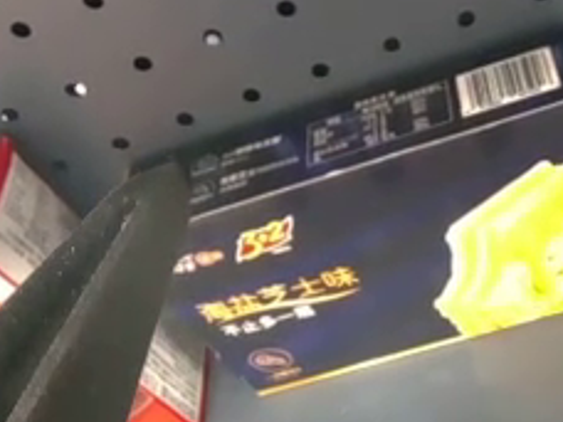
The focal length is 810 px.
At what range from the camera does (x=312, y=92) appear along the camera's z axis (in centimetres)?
27.9

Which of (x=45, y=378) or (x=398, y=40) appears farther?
(x=398, y=40)

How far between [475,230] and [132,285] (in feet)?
0.586

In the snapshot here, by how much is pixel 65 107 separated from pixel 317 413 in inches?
5.85

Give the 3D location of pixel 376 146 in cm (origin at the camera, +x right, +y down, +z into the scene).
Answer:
(3.0, -2.0, 25.4)

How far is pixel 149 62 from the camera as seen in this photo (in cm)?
27.5

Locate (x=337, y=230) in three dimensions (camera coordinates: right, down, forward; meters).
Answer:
(0.019, 0.007, 0.271)

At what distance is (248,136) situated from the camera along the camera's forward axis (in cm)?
28.5

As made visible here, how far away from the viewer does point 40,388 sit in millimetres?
89

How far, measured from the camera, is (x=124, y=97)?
281 millimetres

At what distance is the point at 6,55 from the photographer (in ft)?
0.883

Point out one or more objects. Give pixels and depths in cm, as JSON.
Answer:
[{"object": "dark blue snack box", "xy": [416, 238], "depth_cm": 27.4}]

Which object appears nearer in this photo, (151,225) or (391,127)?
(151,225)

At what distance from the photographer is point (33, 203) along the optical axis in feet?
0.944

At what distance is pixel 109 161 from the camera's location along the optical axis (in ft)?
0.982

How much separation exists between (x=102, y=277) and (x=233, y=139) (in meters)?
0.187
